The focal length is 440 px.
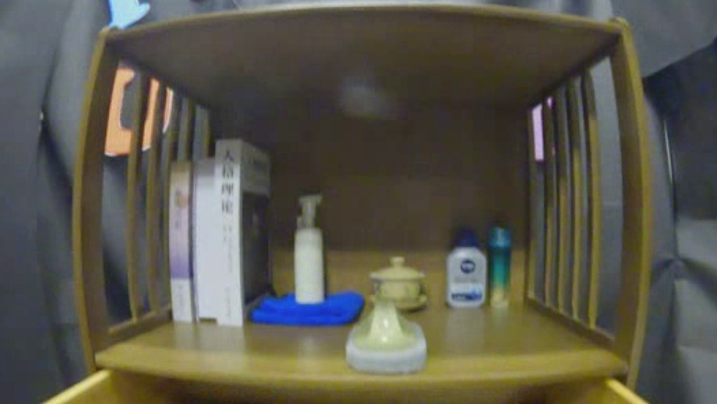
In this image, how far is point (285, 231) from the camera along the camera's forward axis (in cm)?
71.4

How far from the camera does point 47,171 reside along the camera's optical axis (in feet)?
3.487

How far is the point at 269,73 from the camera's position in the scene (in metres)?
0.550

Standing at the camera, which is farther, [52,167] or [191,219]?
[52,167]

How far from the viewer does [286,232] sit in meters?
0.714

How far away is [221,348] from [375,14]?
0.422m

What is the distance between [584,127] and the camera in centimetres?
49.5

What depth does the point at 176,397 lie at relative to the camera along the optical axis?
445 millimetres

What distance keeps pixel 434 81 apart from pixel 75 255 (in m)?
0.496

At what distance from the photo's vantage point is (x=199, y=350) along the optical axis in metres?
0.423

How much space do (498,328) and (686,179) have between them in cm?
75.3

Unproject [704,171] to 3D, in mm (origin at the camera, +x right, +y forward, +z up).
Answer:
(798, 790, 110)

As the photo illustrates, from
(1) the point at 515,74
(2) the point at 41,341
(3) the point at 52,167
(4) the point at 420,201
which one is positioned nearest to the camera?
(1) the point at 515,74

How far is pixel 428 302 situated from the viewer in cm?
68.8

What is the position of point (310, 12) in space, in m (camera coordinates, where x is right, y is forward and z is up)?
(-0.051, 0.392, 0.213)

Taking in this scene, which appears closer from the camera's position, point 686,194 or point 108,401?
point 108,401

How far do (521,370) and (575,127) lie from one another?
342 mm

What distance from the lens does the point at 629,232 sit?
353 mm

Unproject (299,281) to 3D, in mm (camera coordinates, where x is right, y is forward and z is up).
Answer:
(-92, 661, -138)

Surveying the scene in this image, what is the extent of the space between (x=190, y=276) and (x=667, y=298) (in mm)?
1001

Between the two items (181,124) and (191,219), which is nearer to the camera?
(191,219)

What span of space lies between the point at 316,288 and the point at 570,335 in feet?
1.227

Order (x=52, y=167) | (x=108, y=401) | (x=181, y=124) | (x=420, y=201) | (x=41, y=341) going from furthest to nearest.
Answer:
(x=52, y=167), (x=41, y=341), (x=420, y=201), (x=181, y=124), (x=108, y=401)
